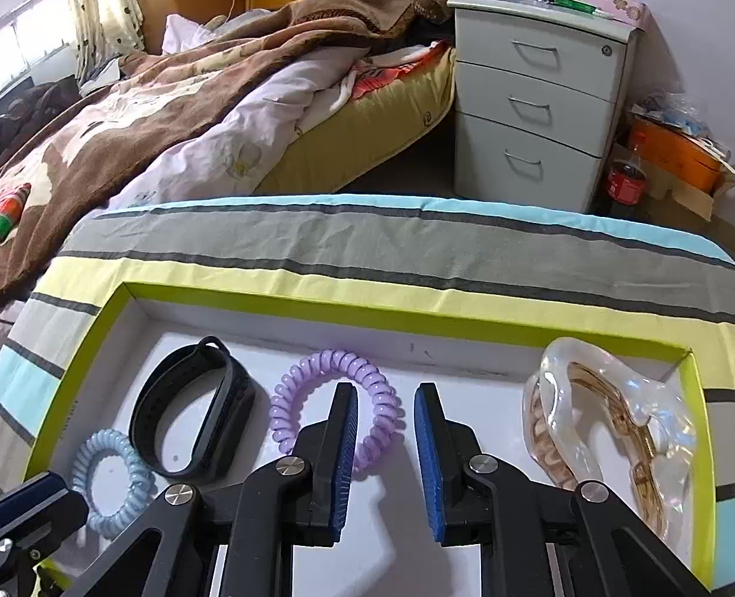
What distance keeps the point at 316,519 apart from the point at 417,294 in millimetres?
130

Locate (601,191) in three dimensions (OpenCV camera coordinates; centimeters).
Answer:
(60.4, -28.1, 78.3)

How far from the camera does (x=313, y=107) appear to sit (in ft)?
2.030

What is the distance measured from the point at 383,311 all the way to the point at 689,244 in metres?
0.227

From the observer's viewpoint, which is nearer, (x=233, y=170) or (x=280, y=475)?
(x=280, y=475)

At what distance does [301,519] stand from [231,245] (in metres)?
0.191

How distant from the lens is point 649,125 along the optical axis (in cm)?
66.2

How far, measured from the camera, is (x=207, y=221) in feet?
0.799

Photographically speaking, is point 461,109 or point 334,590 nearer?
point 334,590

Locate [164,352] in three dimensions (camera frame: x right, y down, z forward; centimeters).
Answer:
(-10.9, 2.9, 17.4)

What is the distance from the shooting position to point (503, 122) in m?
0.760

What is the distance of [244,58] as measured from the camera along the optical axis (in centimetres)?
78.8

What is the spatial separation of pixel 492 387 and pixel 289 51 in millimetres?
709

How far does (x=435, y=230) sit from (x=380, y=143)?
1.984 ft

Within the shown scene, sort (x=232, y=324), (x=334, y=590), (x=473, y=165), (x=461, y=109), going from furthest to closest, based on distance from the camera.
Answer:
(x=473, y=165) → (x=461, y=109) → (x=232, y=324) → (x=334, y=590)

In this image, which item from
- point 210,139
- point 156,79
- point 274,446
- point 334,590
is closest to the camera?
point 334,590

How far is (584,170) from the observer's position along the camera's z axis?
2.292ft

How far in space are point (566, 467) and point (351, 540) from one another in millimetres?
79

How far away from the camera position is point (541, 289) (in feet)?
0.571

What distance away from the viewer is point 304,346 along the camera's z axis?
16.1 centimetres

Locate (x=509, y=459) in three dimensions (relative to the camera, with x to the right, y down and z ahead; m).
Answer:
(0.054, 0.062, 0.123)

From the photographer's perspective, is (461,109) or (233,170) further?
(461,109)

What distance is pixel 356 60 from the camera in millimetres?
694
